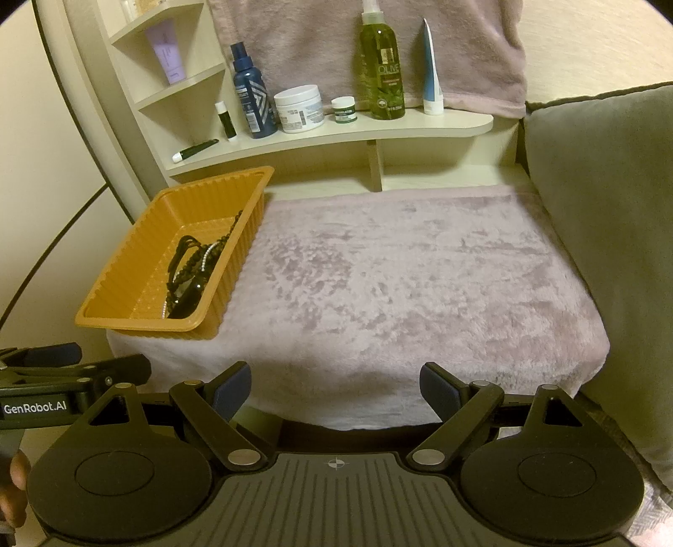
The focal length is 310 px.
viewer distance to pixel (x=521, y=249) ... 0.302 m
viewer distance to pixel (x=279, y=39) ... 0.326 m
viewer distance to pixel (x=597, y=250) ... 0.227 m
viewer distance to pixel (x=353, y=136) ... 0.362 m
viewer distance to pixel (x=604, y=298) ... 0.219 m
